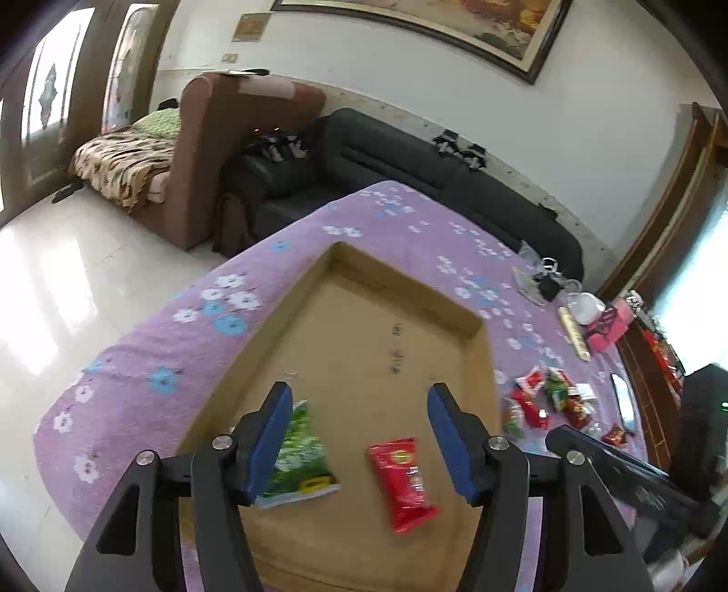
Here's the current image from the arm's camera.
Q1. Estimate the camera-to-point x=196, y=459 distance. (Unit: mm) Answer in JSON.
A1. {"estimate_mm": 66}

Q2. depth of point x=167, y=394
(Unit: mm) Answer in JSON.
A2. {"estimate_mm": 152}

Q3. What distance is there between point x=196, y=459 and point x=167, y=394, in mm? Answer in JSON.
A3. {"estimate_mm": 119}

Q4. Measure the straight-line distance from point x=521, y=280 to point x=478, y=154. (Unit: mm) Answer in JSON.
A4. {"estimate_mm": 1143}

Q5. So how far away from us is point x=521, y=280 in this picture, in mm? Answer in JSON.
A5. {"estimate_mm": 569}

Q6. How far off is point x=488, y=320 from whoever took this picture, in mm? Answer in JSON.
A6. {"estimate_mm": 391}

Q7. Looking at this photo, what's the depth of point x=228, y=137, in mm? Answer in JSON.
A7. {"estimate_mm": 954}

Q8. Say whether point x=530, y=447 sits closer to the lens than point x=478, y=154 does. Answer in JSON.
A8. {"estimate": true}

